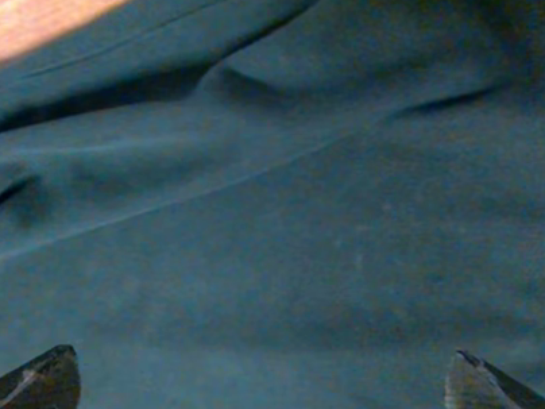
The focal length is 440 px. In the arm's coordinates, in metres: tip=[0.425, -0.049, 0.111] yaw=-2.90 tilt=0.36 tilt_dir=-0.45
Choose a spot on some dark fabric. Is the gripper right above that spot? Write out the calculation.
Dark fabric: at (262, 193)
Where the gripper would land: (334, 247)
Gap right in the picture ≈ -0.035 m
Gap up in the picture ≈ 0.024 m
Picture right, in the arm's axes = (cos(yaw), sin(yaw)) = (cos(-2.90), sin(-2.90)) = (-0.971, -0.239)
Picture up, in the arm's axes = (-sin(yaw), cos(yaw)) = (0.239, -0.971)
Move = gap right × picture right + gap up × picture up = -0.035 × (-0.971, -0.239) + 0.024 × (0.239, -0.971) = (0.040, -0.015) m
Goal = tip + move = (0.425, -0.049) + (0.040, -0.015) = (0.465, -0.064) m
Length of the move = √(0.040² + (-0.015)²) = 0.043 m
Lined up (within 0.02 m)? 0.043 ≥ 0.02, so no
